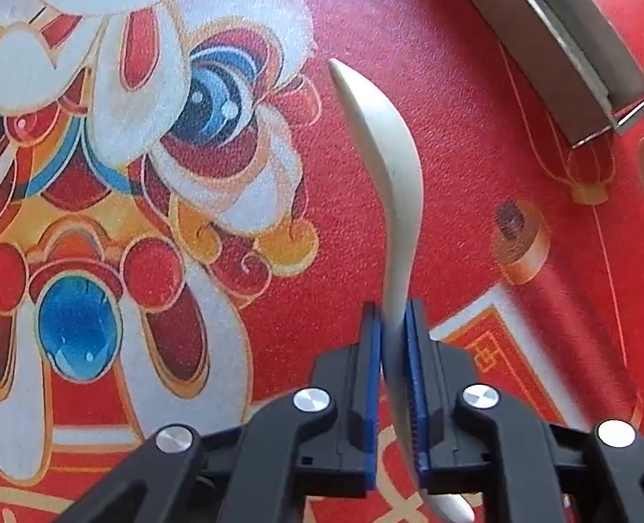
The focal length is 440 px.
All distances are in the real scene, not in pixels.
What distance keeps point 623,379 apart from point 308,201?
21.9cm

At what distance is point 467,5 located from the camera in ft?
0.801

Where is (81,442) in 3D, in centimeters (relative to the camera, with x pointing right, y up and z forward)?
(-9.3, -7.0, 13.8)

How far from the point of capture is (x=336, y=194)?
18.8cm

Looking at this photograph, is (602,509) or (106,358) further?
(106,358)

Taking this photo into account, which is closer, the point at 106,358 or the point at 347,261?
the point at 106,358

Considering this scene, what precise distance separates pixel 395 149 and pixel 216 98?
105 millimetres

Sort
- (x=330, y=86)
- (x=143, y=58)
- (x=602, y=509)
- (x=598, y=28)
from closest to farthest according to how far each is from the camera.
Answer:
(x=602, y=509) < (x=143, y=58) < (x=330, y=86) < (x=598, y=28)

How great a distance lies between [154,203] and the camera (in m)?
0.165

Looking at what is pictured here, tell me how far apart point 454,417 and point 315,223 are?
0.391 feet

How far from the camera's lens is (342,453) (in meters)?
0.071

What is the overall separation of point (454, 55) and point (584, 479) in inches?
9.27

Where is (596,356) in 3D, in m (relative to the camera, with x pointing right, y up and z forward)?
(0.157, -0.061, 0.216)

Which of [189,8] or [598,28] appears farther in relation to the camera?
[598,28]

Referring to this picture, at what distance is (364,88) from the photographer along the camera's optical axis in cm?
11.2

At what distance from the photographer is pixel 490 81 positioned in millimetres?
233

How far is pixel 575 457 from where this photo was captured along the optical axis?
6.5 cm

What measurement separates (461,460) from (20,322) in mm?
158

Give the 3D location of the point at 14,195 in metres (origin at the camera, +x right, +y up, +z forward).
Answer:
(-0.128, 0.022, 0.146)

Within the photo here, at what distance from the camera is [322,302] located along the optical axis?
6.98 inches

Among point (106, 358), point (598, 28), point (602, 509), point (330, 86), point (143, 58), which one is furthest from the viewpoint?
point (598, 28)

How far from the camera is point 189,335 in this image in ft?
0.523

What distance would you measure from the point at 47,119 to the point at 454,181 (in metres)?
0.196
